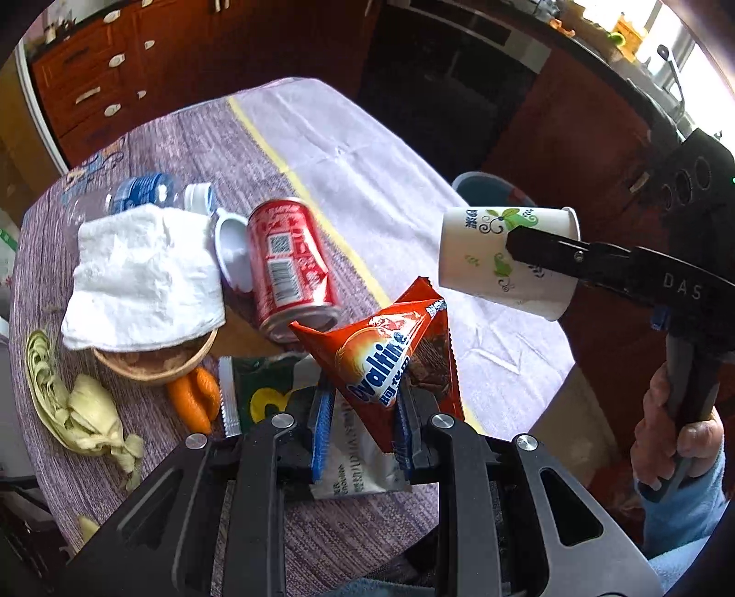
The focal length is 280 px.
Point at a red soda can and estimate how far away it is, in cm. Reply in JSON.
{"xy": [292, 278], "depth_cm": 16.9}
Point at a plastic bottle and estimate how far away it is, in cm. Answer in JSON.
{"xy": [159, 189], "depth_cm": 17.4}
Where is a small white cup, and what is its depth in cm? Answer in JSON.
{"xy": [476, 262], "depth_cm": 14.4}
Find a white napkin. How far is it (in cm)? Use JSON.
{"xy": [146, 274], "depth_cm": 15.0}
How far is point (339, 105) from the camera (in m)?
0.357
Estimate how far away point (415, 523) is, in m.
0.159
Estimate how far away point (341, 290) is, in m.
0.229
